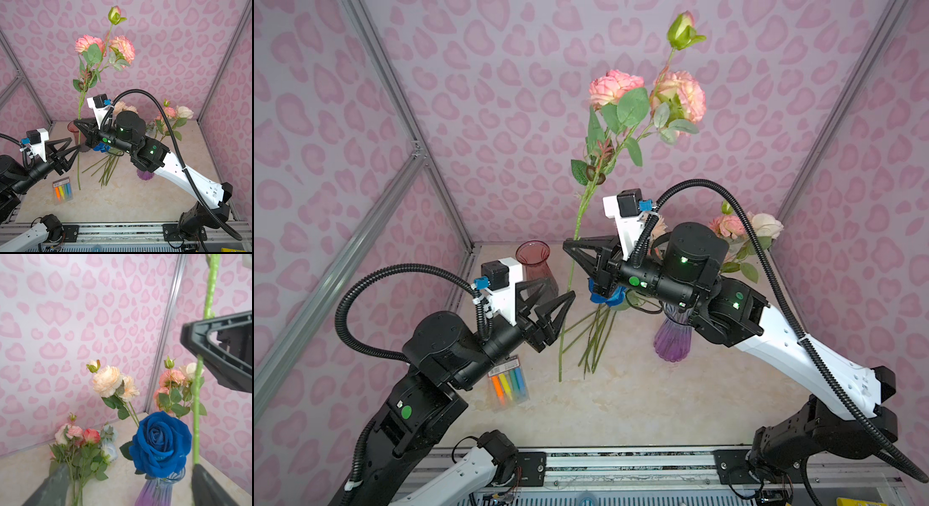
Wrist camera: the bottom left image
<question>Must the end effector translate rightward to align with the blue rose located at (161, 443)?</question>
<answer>Yes.</answer>
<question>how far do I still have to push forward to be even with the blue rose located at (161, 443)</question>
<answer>3.3 inches.</answer>
